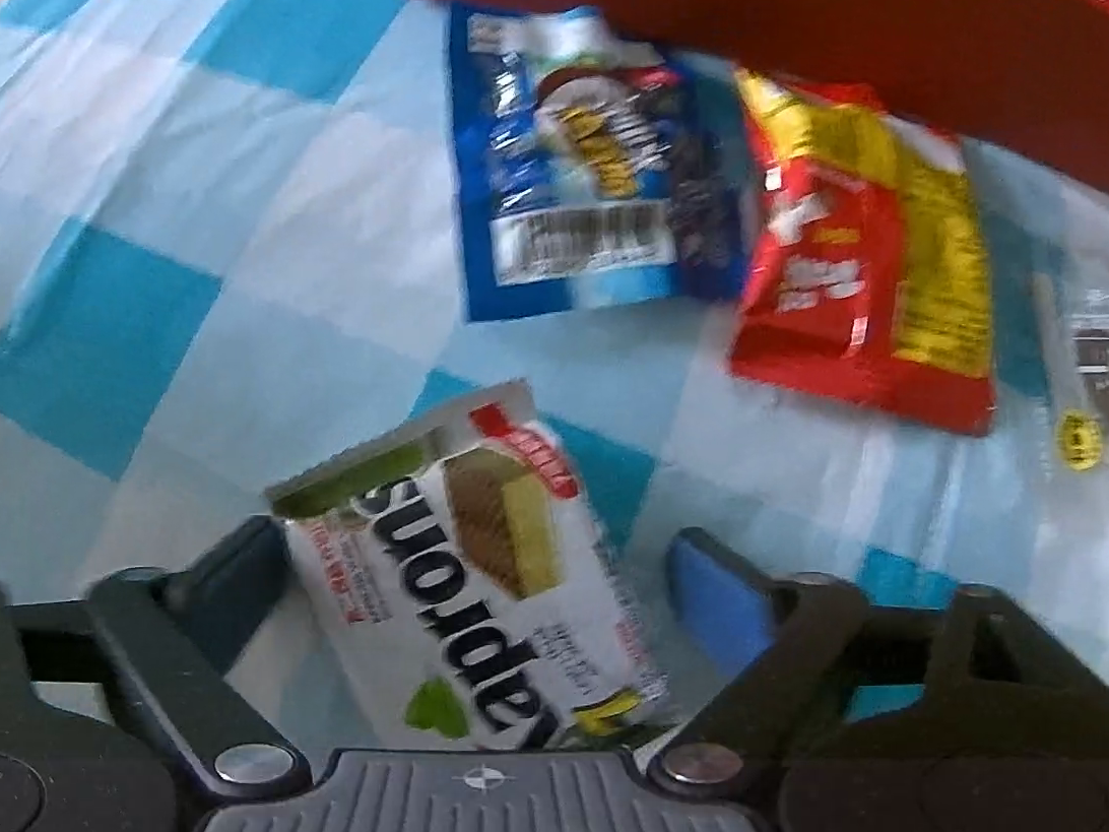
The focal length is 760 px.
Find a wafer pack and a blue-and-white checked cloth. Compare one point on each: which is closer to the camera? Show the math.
Wafer pack: at (447, 547), depth ≈ 13.5 cm
Blue-and-white checked cloth: at (148, 262), depth ≈ 17.7 cm
Depths: 13.5 < 17.7
Closer to the camera: wafer pack
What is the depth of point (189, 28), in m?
0.205
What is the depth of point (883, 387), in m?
0.163
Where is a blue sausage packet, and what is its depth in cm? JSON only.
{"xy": [594, 175], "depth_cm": 16.8}
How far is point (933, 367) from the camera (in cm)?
16.3
